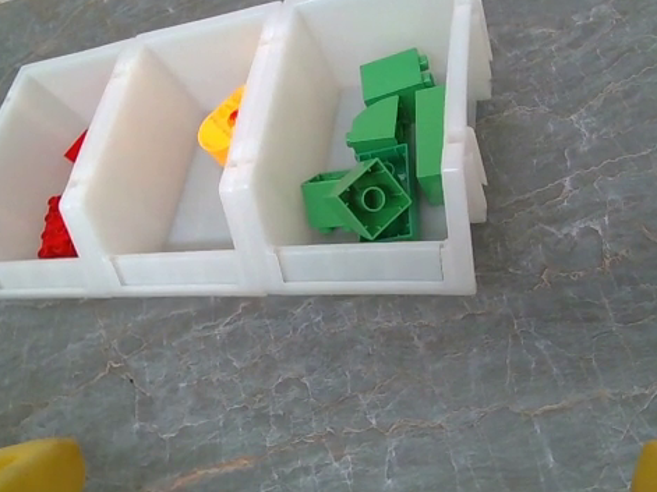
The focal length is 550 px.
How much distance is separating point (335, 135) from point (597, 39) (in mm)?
179

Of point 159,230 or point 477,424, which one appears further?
point 159,230

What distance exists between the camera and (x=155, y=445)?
13.18 inches

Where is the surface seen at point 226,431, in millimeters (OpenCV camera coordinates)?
(-59, 109, 319)

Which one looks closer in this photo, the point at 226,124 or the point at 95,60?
the point at 226,124

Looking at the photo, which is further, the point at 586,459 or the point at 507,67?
the point at 507,67

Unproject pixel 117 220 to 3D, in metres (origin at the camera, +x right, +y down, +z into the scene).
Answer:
(-0.138, -0.016, 0.367)

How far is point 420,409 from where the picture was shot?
0.278 m

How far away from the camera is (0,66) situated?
65.6cm

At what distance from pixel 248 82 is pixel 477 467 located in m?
0.245

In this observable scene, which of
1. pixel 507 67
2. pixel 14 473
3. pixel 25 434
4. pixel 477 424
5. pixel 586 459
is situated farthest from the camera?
pixel 25 434

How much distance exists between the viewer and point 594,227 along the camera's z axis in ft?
0.928

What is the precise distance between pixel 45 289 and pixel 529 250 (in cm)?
32.4

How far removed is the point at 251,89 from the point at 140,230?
13.5cm

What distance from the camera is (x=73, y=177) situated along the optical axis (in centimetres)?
35.5

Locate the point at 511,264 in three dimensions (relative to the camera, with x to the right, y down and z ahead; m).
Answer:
(0.100, 0.010, 0.293)

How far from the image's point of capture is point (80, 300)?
0.420 metres

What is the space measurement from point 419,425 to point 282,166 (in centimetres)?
16.3

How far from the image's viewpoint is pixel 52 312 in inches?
16.80

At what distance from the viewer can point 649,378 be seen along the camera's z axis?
0.790ft

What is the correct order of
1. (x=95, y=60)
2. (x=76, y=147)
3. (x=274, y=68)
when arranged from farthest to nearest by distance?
(x=76, y=147) → (x=95, y=60) → (x=274, y=68)

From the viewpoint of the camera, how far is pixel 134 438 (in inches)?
13.51

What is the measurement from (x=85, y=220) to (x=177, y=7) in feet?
0.998
